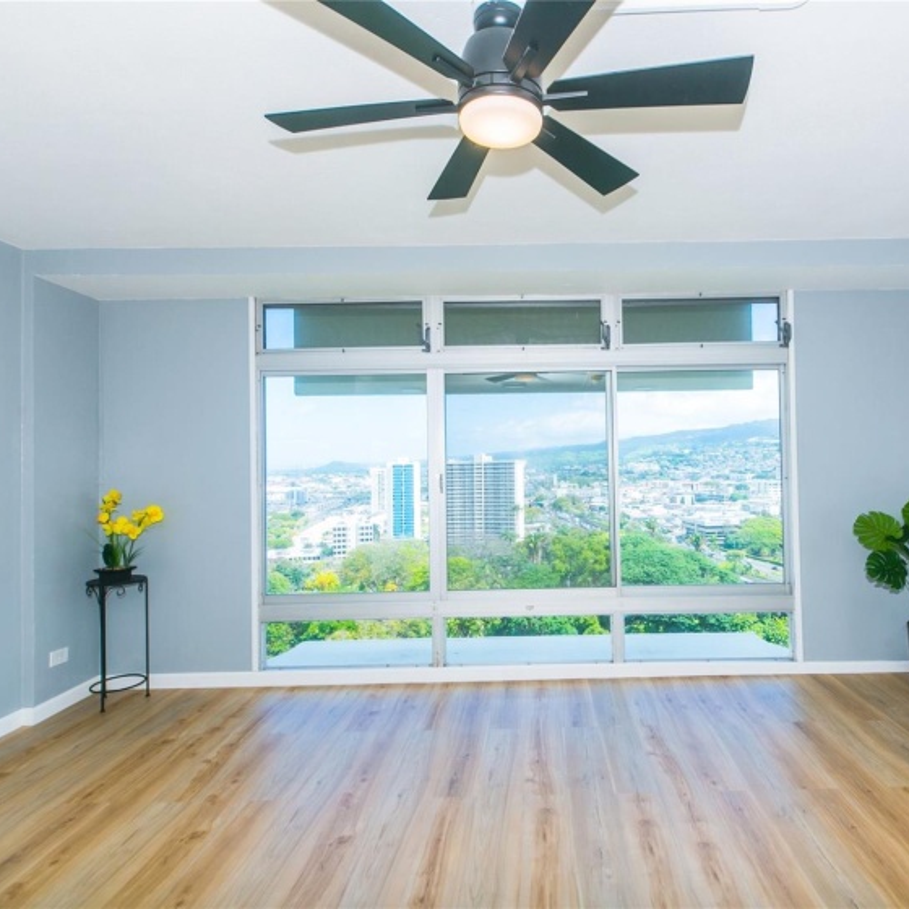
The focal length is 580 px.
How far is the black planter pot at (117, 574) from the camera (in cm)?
357.5
